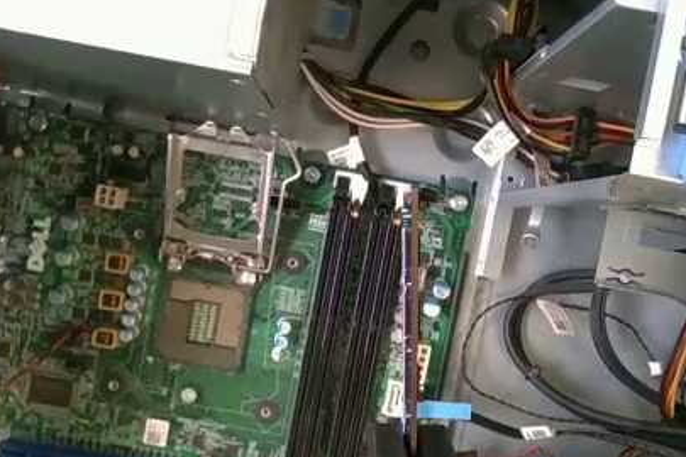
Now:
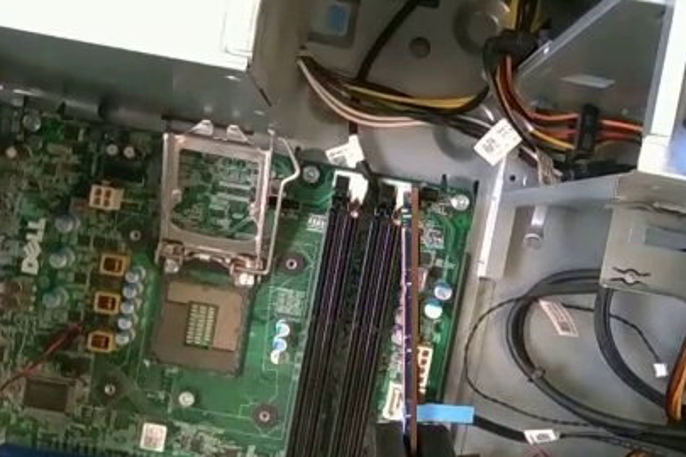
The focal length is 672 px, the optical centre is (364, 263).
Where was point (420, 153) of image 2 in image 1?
[420, 154]
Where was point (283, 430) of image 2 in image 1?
[284, 426]
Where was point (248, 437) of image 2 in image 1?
[249, 433]
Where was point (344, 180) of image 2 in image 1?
[345, 180]
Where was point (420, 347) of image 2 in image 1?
[419, 346]
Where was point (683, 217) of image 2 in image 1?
[677, 218]
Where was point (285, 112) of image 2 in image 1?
[287, 113]
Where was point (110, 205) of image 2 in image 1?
[115, 204]
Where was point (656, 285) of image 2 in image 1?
[650, 284]
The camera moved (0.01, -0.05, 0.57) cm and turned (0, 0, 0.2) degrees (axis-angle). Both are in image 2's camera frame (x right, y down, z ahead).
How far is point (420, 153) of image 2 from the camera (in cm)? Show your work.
Match in image 1: (420, 154)
Lens distortion: small
Corrected for the turn = (420, 154) rotated by (0, 0, -0.2) degrees = (420, 154)
Shift in y = 154 − 153 = 1 px, too small to triangulate
Depth by eye ≈ 32.7 cm
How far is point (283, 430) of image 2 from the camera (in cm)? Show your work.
Match in image 1: (284, 426)
Lens distortion: small
Corrected for the turn = (284, 426) rotated by (0, 0, -0.2) degrees = (285, 426)
Shift in y = 426 − 430 = -4 px, too small to triangulate
Depth by eye ≈ 32.4 cm
